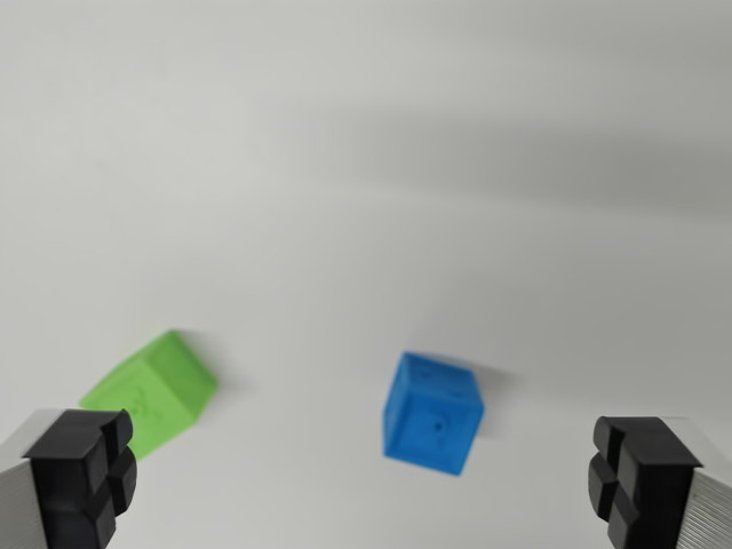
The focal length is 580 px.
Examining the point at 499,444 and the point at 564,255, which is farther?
the point at 499,444

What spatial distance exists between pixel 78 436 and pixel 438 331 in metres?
0.330

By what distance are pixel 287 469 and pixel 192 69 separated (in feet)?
0.963

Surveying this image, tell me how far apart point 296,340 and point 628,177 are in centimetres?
25.0

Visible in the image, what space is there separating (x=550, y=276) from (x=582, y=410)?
10.6 centimetres

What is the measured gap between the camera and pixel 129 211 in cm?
39.3

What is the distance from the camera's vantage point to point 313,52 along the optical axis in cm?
36.2

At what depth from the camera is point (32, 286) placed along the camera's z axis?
41.0 cm

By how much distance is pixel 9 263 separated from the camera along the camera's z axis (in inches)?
15.96

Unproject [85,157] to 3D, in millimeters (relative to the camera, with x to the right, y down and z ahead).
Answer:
(-191, -78, 384)

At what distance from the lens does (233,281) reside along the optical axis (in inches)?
15.97

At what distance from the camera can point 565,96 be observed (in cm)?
36.6

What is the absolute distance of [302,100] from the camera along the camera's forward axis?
37.0 centimetres

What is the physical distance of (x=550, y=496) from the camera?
17.58 inches

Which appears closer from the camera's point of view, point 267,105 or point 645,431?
point 645,431

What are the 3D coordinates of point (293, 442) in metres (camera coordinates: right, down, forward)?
(-0.062, 0.125, 0.439)

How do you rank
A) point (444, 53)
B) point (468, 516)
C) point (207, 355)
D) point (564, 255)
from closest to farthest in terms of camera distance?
point (444, 53) < point (564, 255) < point (207, 355) < point (468, 516)

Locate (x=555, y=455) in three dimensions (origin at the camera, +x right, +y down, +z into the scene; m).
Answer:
(0.135, 0.135, 0.436)

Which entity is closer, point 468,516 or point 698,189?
point 698,189

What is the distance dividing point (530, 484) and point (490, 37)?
0.321 metres

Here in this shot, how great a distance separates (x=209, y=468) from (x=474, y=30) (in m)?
0.364

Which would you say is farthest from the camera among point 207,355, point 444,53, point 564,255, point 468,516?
point 468,516

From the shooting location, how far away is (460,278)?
1.314 ft
